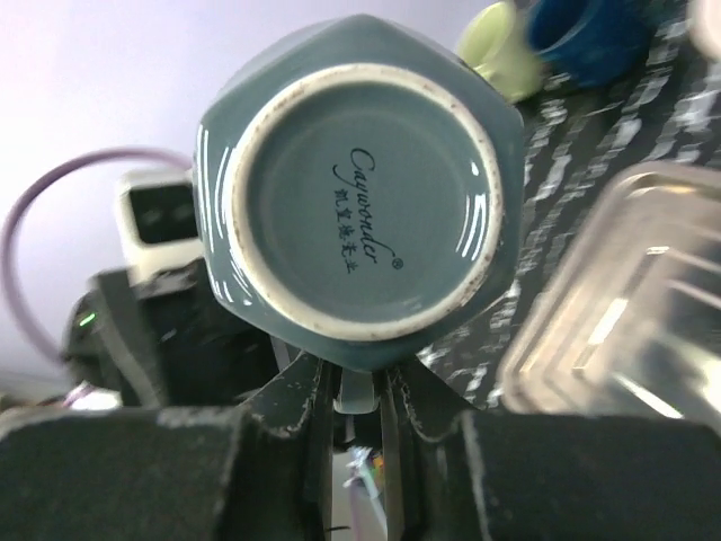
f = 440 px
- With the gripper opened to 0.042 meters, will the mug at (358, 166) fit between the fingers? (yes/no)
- no
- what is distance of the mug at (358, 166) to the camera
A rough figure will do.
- Roughly 0.07 meters from the viewpoint.
